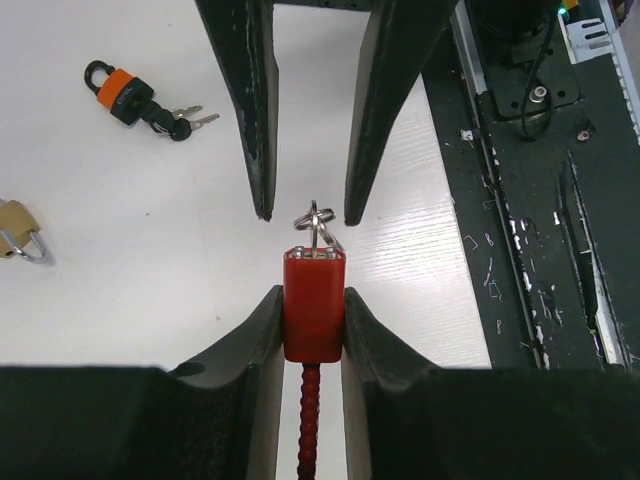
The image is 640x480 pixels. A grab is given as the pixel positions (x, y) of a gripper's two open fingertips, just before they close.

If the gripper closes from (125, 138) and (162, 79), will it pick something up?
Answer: Yes

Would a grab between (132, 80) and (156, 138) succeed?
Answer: No

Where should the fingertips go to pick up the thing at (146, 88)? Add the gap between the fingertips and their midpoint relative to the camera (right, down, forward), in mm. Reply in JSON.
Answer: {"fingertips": [[128, 138], [166, 86]], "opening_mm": 67, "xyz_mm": [-179, -137, 397]}

